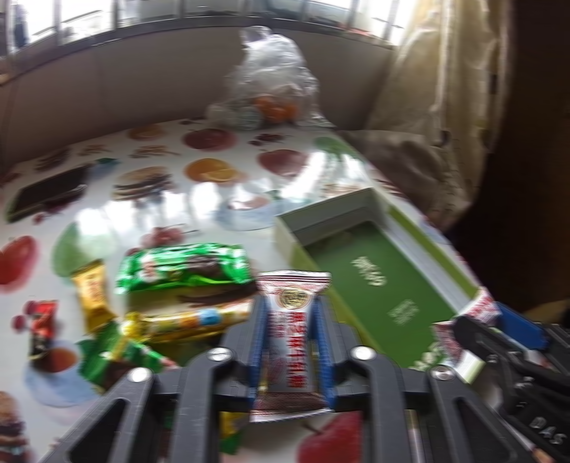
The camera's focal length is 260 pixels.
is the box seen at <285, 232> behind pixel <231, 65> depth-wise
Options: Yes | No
No
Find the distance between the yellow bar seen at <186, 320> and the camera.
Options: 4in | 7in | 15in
7in
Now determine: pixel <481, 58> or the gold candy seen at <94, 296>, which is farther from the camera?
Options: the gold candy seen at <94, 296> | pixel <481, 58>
pixel <481, 58>
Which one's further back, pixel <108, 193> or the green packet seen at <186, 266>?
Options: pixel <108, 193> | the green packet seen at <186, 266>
pixel <108, 193>
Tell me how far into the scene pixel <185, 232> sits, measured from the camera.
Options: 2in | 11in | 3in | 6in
11in
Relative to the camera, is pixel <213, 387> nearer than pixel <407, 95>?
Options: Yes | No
Yes
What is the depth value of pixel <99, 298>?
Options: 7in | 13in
7in
